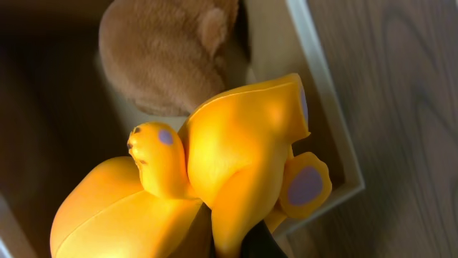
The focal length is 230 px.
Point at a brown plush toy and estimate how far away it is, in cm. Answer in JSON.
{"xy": [162, 36], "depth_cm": 14.0}
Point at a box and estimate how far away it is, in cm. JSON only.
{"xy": [285, 46], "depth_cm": 16.0}
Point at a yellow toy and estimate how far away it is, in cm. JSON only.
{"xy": [223, 164], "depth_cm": 7.7}
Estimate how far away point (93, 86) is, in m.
0.198
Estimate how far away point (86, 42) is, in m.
0.196
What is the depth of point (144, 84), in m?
0.140
